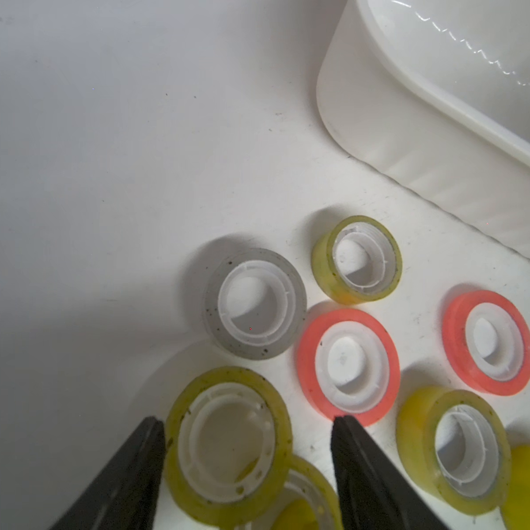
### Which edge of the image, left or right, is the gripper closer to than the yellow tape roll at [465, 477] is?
Left

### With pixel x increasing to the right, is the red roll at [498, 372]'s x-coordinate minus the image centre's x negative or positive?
Positive

